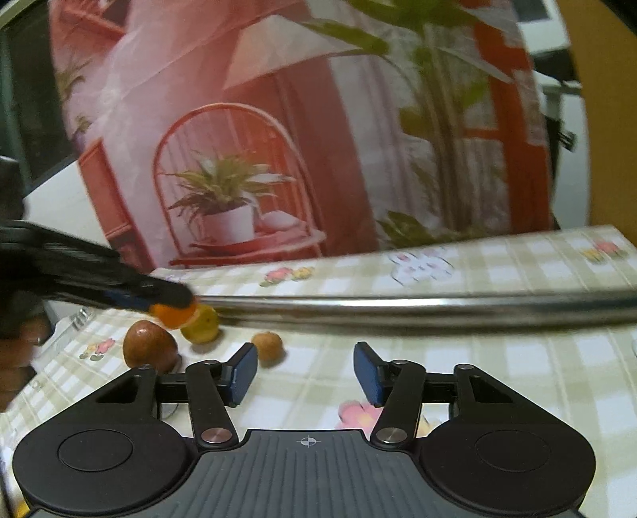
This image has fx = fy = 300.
For this image, determine the depth of the surface at (x=387, y=430). Use m. No need to be exact.
0.06 m
How far into the scene is the surface at (x=300, y=438), counting from the camera? Use m. No need to be exact.
0.06 m
How far away does the surface at (x=481, y=334) sit from the point where this was shot? Use m. No need to be exact.
0.21 m
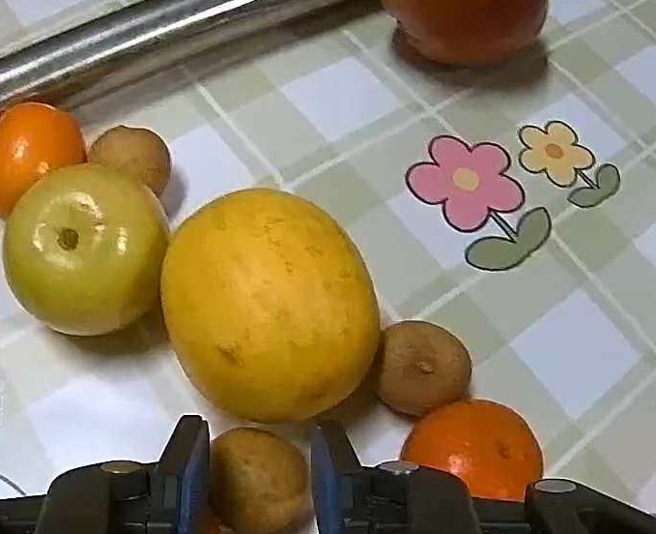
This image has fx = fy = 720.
For this image, determine the depth of the surface at (x=597, y=172). Use m. No need to be exact.
0.26 m
How far into the scene is the surface at (x=180, y=52), counting from the camera? Use m. No need to be exact.
0.25 m
How far away does the surface at (x=446, y=387) sit from the point where this was shot? Use m. No need to be exact.
0.19 m
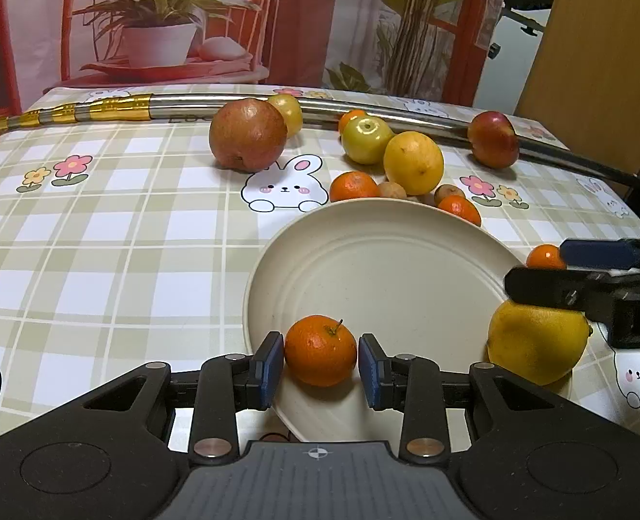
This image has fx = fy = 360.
For this image, determine the depth of the surface at (x=82, y=455). Use m. No need to be exact.
0.05 m
How far into the scene is the surface at (x=294, y=77), counting from the camera? Use m. No need to be exact.
0.66 m
How far away does the surface at (x=159, y=208) sit from the point where this was shot? Use m. No need to be exact.
0.25 m
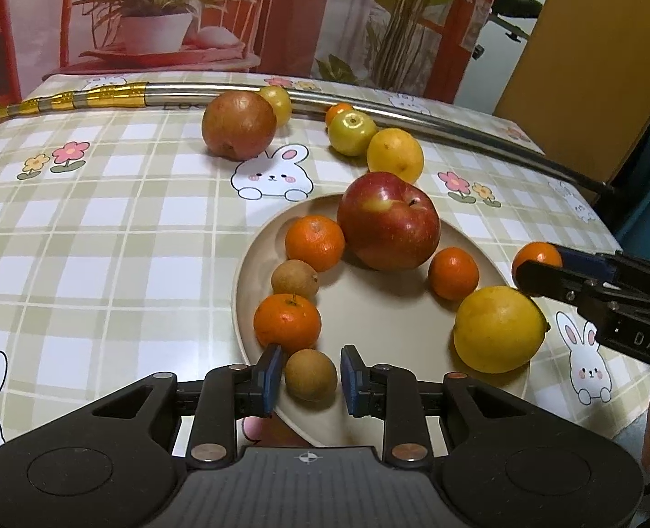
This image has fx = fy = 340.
For this image, determine the depth of the surface at (x=403, y=260). Use m. No need to be exact.
0.21 m
How far into the scene is the surface at (x=407, y=237), counting from the camera? Use m. No need to be exact.
0.20 m
How far away does the surface at (x=398, y=111) sit from the point where this was shot? Use m. No need to be exact.
0.39 m
